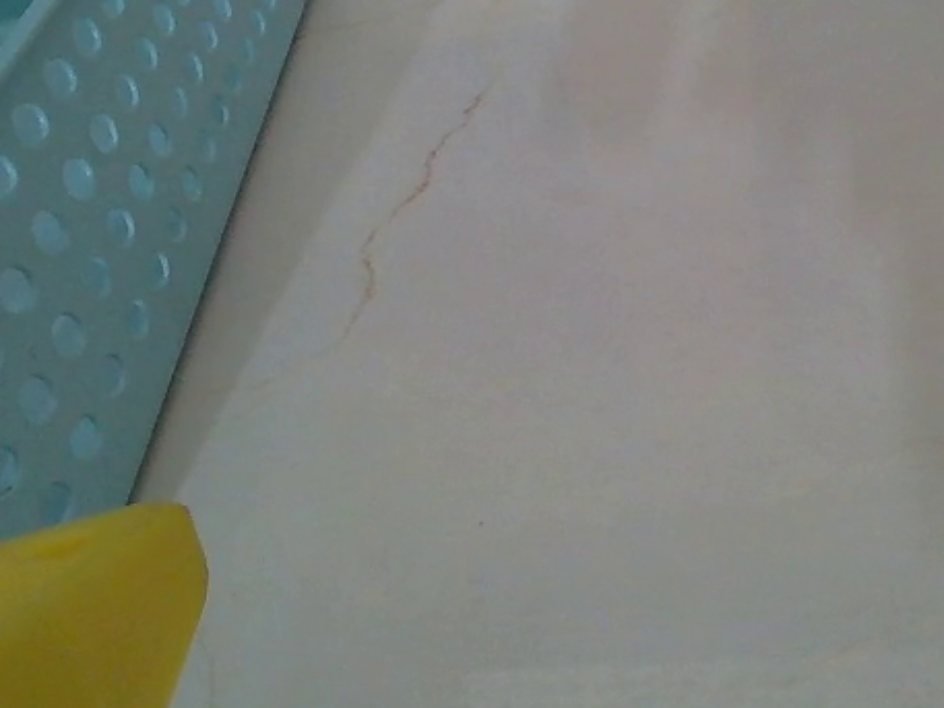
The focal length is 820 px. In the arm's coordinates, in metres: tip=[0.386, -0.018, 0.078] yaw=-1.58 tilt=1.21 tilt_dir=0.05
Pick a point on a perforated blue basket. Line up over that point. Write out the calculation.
Perforated blue basket: at (116, 13)
Where the gripper would land: (662, 690)
Error right in the picture ≈ -0.112 m
Error up in the picture ≈ 0.127 m
Picture right, in the arm's axes = (cos(yaw), sin(yaw)) = (cos(-1.58), sin(-1.58)) = (-0.009, -1.000)
Picture up, in the arm's axes = (-sin(yaw), cos(yaw)) = (1.000, -0.009)
Move = error right × picture right + error up × picture up = -0.112 × (-0.009, -1.000) + 0.127 × (1.000, -0.009) = (0.128, 0.111) m
New position = tip + move = (0.386, -0.018) + (0.128, 0.111) = (0.514, 0.093) m
Length of the move = √(0.128² + 0.111²) = 0.169 m
Lined up before moving (within 0.02 m)? 0.169 ≥ 0.02, so no
